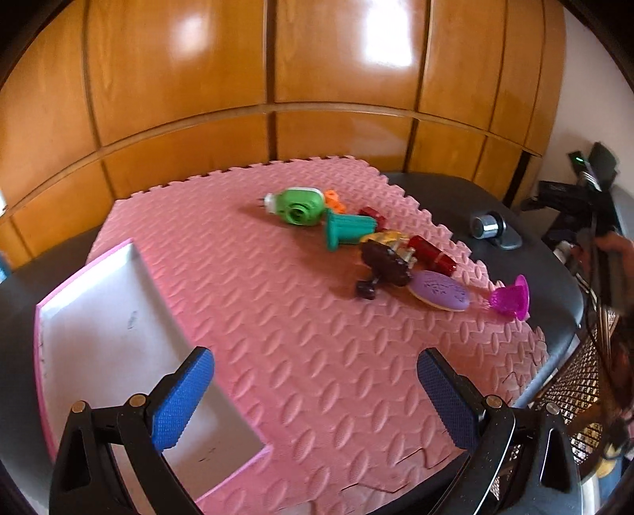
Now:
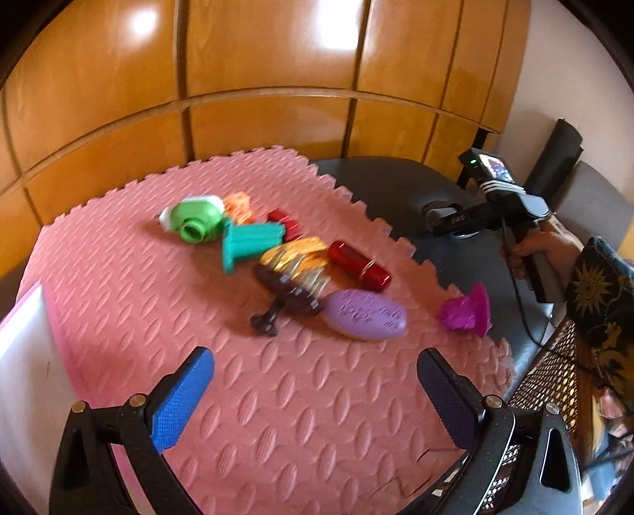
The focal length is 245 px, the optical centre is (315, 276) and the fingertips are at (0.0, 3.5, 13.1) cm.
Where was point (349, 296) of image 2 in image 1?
[429, 274]
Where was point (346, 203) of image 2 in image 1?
[415, 209]
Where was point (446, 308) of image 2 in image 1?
[496, 293]
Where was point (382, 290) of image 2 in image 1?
[450, 275]
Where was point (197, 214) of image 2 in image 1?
[303, 201]
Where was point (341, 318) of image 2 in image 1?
[424, 289]
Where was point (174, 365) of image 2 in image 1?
[284, 318]
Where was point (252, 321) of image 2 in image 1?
[357, 285]
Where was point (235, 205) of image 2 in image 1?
[329, 199]
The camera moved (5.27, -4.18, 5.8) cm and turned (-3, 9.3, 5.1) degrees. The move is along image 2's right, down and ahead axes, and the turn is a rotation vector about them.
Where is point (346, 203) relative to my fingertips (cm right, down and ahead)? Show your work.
Same point in image 1: (415, 209)
Lens distortion: too large to triangulate
Estimated depth ≈ 35.2 cm
Right of the camera ≈ 4.6 cm
Down from the camera ≈ -10.9 cm
Offset = (right, down, depth) − fingertips = (4.6, -10.9, 35.2) − (0.0, 3.5, 13.1) = (4.6, -14.4, 22.1) cm
If I closed now, would that point be between the fingertips? no
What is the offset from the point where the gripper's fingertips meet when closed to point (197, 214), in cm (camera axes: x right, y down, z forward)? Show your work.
Same point in image 1: (303, 201)
Lens distortion: too large to triangulate
Estimated depth ≈ 22.6 cm
Right of the camera ≈ -12.2 cm
Down from the camera ≈ -6.4 cm
Offset = (right, down, depth) − fingertips = (-12.2, -6.4, 22.6) − (0.0, 3.5, 13.1) = (-12.2, -9.9, 9.5) cm
If I closed now, would that point be between the fingertips? no
